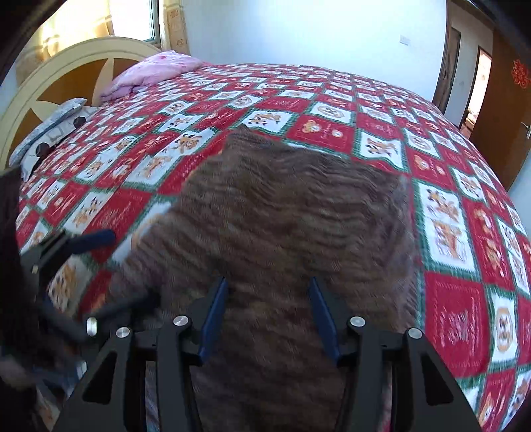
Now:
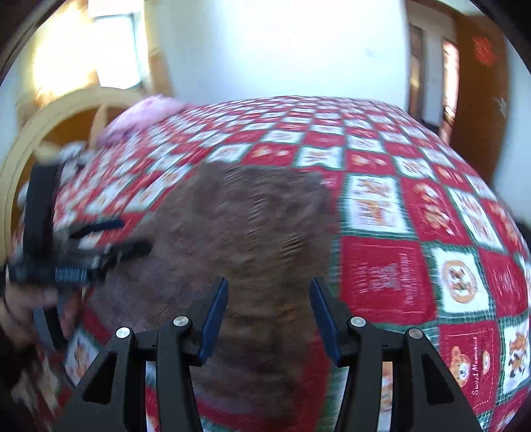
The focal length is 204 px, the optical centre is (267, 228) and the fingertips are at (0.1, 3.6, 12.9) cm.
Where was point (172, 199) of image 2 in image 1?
[203, 184]
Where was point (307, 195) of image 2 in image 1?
[400, 209]
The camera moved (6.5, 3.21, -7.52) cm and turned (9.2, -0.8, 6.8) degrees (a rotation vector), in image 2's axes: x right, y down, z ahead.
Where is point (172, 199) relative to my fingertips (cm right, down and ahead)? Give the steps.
In image 1: (203, 184)
Lens distortion: too large to triangulate
Estimated depth: about 26.2 cm
Right of the camera: about -13.3 cm
Down from the camera: about -4.1 cm
Offset = (right, down, depth) - fingertips = (-13.3, -4.1, 26.2) - (0.1, 3.6, 12.9) = (-13.4, -7.7, 13.3) cm
Is that point where the fingertips would close? no
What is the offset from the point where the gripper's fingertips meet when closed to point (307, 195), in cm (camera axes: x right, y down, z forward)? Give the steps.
In image 1: (400, 209)
Lens distortion: too large to triangulate
Estimated depth: about 23.7 cm
Right of the camera: about 4.8 cm
Down from the camera: about -3.9 cm
Offset = (right, down, depth) - fingertips = (4.8, -3.9, 23.7) - (0.1, 3.6, 12.9) = (4.7, -7.5, 10.8) cm
Is that point where the fingertips would close? no
